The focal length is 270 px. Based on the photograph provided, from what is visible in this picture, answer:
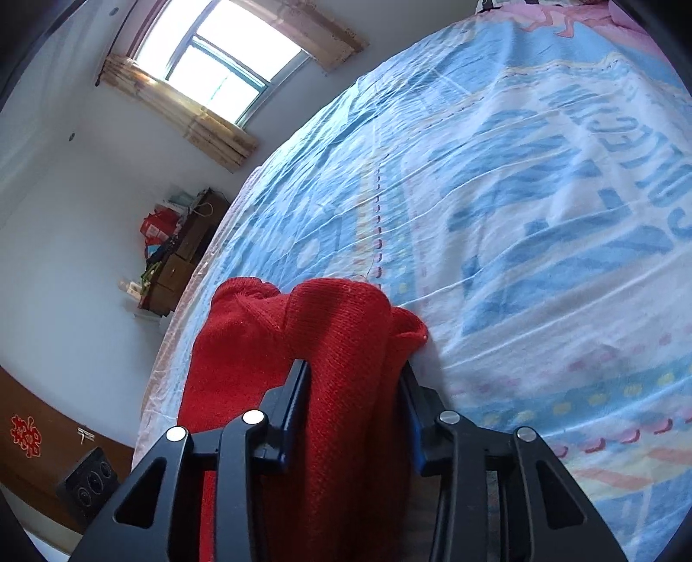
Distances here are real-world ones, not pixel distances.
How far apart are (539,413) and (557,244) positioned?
6.7cm

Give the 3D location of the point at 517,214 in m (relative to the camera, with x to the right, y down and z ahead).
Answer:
(0.080, -0.040, 0.103)

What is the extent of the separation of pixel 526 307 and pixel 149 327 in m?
2.55

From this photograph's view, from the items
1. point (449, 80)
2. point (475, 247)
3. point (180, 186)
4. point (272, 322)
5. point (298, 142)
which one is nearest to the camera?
point (475, 247)

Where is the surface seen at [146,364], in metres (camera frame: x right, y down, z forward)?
(-1.708, 0.566, 1.723)

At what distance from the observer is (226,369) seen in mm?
155

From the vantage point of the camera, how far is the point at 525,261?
9.3cm

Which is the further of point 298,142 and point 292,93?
point 292,93

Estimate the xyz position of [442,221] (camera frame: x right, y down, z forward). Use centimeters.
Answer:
(5.3, -4.3, 13.9)

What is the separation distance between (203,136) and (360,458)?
2350mm

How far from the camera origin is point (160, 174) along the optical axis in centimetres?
197.7

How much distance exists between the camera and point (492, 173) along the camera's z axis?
125 mm

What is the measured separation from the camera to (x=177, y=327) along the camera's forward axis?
0.60 m

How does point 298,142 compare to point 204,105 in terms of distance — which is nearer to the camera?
point 298,142

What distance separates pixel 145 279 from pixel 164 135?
53.20 inches

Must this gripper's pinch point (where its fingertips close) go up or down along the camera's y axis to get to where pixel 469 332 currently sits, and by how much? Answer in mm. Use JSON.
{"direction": "up", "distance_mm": 22}

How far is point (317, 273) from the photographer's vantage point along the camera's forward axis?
204 mm

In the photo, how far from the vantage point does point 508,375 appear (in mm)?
81

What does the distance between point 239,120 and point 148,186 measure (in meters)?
1.37

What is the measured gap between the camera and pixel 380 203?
191 mm

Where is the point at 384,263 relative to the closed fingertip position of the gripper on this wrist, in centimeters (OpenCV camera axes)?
(2.0, -5.7, 2.9)

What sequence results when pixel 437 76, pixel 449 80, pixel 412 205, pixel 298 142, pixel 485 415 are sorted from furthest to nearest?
pixel 298 142 → pixel 437 76 → pixel 449 80 → pixel 412 205 → pixel 485 415

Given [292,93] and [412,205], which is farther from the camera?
[292,93]

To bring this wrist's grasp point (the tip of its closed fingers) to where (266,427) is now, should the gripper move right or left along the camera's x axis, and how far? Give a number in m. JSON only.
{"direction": "left", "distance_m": 0.026}

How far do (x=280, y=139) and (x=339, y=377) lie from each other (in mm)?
2174

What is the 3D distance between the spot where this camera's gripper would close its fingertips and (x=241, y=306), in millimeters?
99

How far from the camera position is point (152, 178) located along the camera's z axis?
201.0 cm
